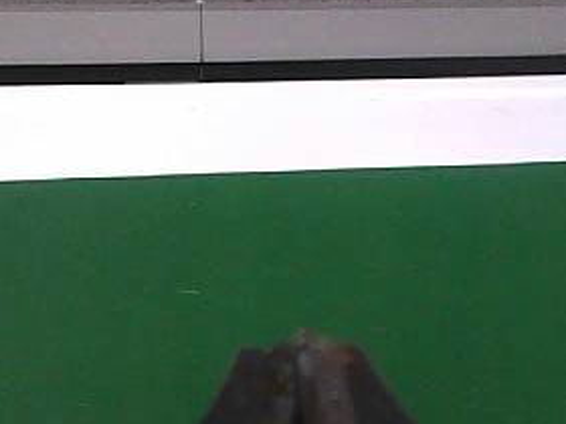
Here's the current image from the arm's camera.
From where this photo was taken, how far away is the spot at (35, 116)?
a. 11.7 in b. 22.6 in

b

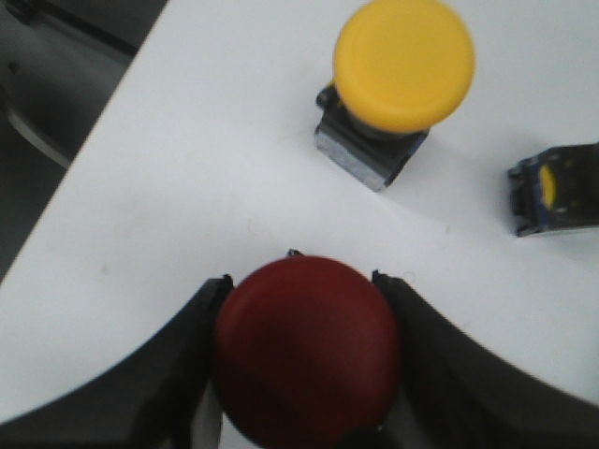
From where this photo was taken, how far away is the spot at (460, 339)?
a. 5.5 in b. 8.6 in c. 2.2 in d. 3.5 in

d

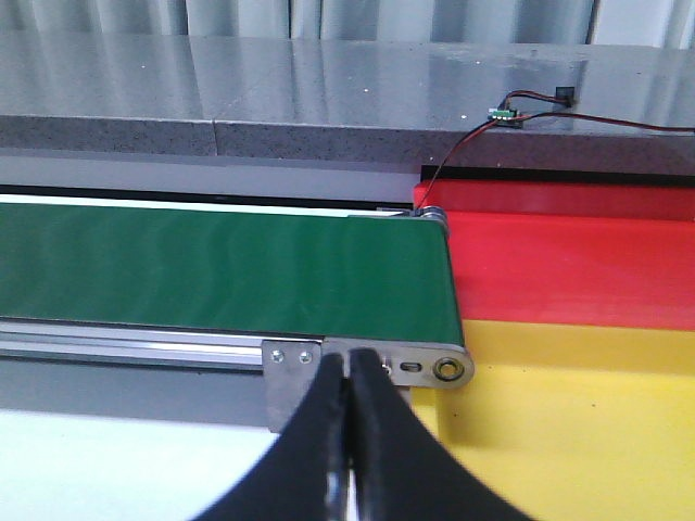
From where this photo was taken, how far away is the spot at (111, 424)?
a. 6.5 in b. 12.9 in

b

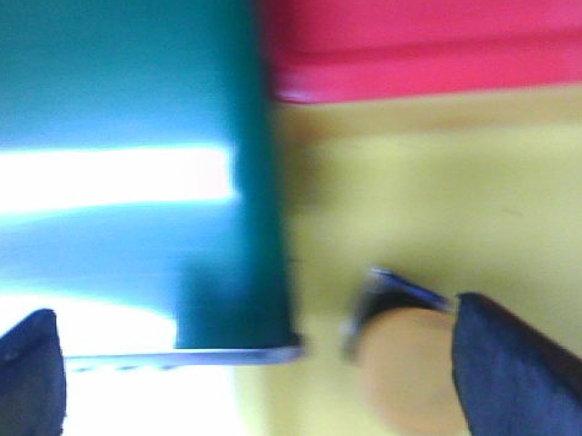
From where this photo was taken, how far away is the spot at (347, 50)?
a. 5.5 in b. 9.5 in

b

